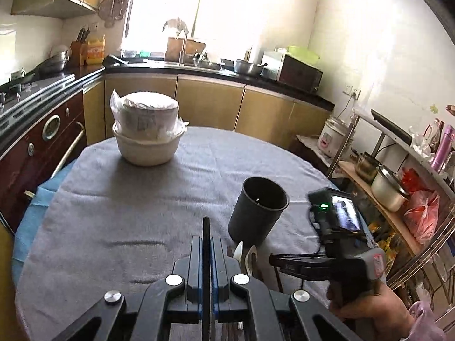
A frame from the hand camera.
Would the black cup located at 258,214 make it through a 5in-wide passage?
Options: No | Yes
Yes
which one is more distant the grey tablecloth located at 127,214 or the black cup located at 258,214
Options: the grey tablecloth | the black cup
the grey tablecloth
